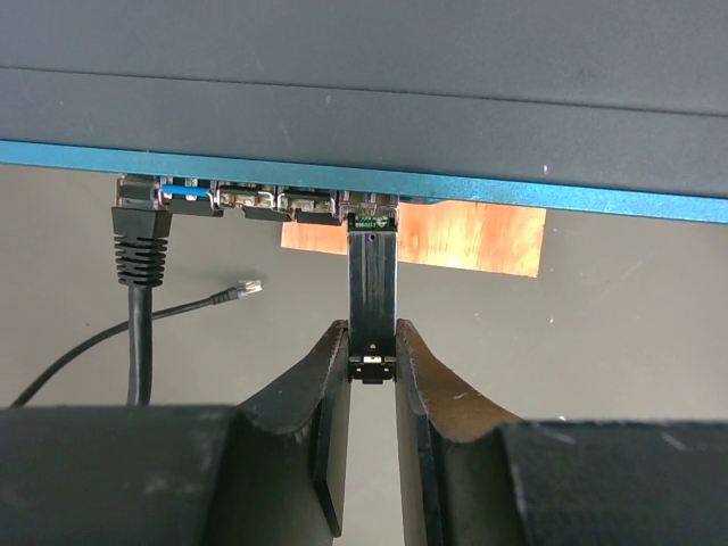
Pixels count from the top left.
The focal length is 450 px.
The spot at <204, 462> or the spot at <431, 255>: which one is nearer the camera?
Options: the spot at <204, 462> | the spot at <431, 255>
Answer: the spot at <204, 462>
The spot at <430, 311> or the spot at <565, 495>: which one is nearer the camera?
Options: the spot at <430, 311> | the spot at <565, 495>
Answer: the spot at <565, 495>
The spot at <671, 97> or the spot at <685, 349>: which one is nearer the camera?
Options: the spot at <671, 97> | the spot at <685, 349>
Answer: the spot at <671, 97>
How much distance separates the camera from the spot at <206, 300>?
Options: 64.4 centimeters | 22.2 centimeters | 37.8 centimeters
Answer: 37.8 centimeters
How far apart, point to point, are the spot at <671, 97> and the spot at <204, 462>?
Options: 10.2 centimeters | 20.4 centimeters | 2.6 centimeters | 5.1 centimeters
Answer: 10.2 centimeters
